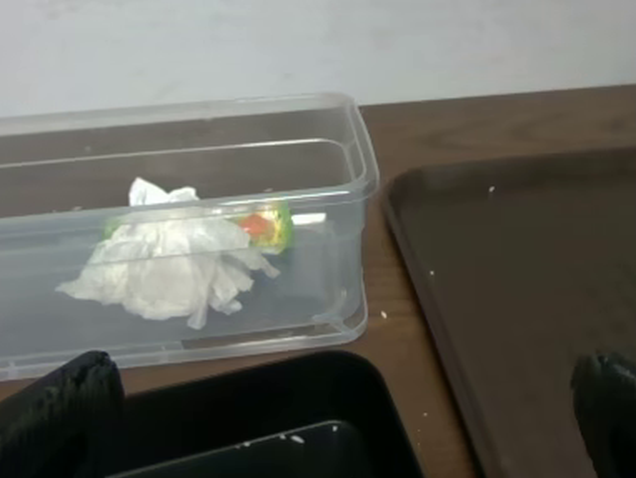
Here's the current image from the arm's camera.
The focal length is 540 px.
1. Distance from the end of the fingers to the white tissue, please. (Unit: mm) Answer in a sentence.
Measured from the fingertips, the white tissue is 213 millimeters away.
